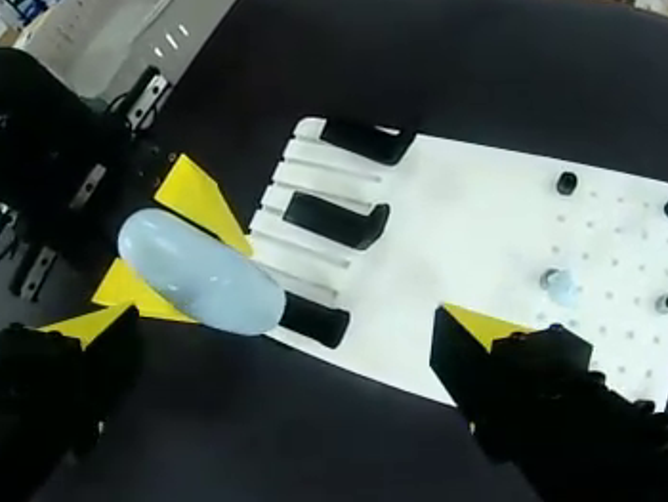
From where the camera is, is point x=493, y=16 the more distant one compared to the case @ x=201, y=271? Yes.
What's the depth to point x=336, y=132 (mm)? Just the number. 256
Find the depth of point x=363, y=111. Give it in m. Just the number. 0.288
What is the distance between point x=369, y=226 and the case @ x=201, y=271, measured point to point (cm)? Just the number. 13.0
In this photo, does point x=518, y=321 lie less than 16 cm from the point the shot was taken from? No.
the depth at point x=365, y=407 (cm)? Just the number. 22.3
